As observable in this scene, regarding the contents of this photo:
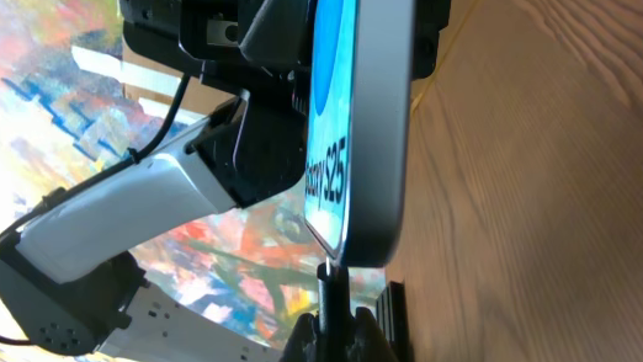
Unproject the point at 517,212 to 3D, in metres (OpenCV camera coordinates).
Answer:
(0.199, 0.032, 0.401)

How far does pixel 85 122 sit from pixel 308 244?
0.64 m

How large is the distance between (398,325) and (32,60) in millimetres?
902

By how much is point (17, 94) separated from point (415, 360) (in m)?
0.99

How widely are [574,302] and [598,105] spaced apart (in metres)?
0.17

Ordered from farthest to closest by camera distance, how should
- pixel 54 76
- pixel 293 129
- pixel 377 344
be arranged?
pixel 54 76 → pixel 293 129 → pixel 377 344

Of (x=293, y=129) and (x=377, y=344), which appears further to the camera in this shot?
(x=293, y=129)

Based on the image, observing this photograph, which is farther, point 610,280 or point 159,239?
point 159,239

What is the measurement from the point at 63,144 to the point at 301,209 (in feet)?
2.00

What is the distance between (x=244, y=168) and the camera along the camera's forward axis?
9.86 inches

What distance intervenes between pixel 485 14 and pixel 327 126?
66.2 centimetres

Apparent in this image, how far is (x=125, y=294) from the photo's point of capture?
1.245 feet

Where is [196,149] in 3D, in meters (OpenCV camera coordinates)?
(-0.080, -0.020, 0.258)

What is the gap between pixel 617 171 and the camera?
30.1 cm

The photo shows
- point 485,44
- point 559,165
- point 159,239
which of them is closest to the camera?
point 559,165

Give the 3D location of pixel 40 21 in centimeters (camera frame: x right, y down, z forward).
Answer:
(-55.6, -31.5, 79.3)

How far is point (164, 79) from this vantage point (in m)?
0.84

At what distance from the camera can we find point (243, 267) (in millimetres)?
1220

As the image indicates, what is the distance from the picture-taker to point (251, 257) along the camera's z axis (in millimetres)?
1189

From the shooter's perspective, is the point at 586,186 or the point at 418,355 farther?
the point at 418,355

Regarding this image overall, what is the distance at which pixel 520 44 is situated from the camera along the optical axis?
1.637 ft

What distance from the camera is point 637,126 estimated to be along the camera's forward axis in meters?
0.30

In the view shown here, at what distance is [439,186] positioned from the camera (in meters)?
0.60
